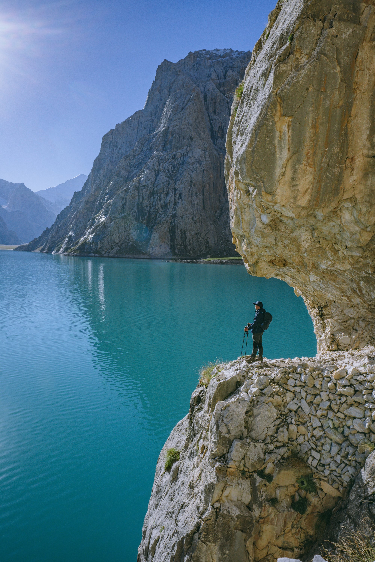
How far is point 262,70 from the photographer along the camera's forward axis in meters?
7.42

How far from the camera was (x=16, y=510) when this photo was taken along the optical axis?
9.52m

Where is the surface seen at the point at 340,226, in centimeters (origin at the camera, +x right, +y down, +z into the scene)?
(397, -141, 757)

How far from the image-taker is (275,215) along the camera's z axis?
8.44 meters

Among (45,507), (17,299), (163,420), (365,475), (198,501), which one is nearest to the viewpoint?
(365,475)

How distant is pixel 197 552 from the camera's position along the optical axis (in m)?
5.80

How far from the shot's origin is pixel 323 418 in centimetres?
614

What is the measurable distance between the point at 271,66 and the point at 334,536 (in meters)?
9.96

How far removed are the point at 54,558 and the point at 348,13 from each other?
15498 millimetres

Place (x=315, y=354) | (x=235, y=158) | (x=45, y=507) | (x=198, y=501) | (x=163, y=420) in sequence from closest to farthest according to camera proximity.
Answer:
(x=198, y=501) → (x=235, y=158) → (x=45, y=507) → (x=163, y=420) → (x=315, y=354)

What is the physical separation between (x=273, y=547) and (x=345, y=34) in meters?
10.7

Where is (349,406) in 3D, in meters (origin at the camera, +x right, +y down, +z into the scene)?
(3.32, 2.56, 5.94)

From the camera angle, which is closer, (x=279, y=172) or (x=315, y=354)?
(x=279, y=172)

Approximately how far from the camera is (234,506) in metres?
5.94

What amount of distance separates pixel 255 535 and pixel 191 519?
51.8 inches

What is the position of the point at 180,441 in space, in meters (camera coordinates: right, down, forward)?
(-0.21, 5.09, 9.23)

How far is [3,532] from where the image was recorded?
8875 millimetres

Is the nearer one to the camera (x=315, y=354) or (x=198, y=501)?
(x=198, y=501)

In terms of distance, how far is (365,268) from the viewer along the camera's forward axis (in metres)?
8.14

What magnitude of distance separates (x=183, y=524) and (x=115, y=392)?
37.0ft

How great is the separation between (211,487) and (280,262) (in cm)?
717

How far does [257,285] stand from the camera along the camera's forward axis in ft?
170

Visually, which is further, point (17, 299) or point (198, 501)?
point (17, 299)
